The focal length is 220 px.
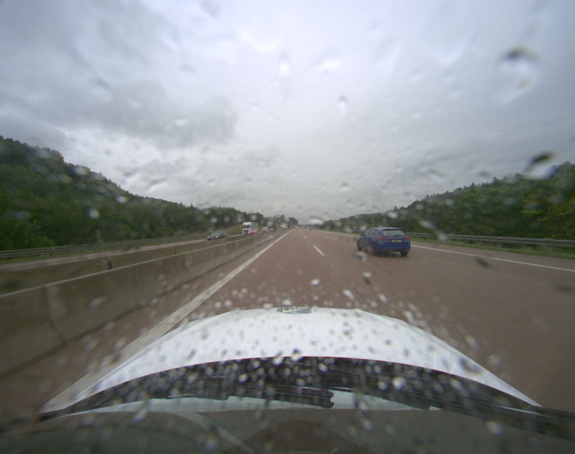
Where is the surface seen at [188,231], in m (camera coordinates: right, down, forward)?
(-36.15, 2.01, 75.16)

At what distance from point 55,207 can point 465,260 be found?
63.2 m

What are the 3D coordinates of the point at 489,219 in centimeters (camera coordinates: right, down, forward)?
(3832, -124, 4174)

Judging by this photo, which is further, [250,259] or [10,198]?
[10,198]

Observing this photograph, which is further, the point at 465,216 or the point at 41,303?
the point at 465,216

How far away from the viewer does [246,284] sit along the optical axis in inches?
226

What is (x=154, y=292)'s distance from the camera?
4715 mm

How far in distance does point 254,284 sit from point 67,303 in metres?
3.55

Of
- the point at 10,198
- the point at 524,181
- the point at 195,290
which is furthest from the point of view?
the point at 524,181

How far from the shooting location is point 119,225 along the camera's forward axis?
44372mm

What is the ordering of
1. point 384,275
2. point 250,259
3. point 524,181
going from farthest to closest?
point 524,181 > point 250,259 > point 384,275

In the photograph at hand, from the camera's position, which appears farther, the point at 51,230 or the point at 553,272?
the point at 51,230

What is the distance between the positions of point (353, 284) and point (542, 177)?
50.6m

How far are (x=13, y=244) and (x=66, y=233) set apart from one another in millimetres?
8354

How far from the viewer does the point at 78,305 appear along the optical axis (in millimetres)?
3196

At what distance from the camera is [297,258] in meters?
10.3

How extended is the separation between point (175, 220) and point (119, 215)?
1960cm

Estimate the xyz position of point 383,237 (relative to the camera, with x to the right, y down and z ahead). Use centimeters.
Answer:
(427, 52, 996)

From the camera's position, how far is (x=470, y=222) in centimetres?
4356

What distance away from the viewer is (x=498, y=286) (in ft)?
16.9

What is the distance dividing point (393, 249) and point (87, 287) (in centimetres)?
946

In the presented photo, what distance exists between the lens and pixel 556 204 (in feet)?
110

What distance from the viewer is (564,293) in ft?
15.2
